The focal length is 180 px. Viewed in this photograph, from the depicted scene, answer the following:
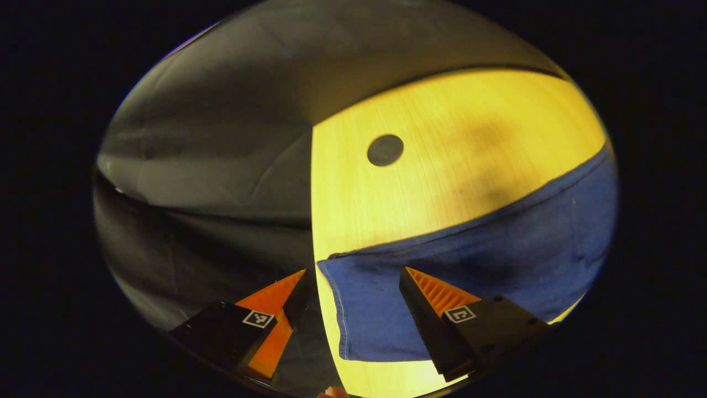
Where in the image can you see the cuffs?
(345, 309)

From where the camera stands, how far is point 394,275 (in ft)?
0.515

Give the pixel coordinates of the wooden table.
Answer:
(442, 110)

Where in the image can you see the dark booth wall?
(220, 138)

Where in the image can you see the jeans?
(469,277)
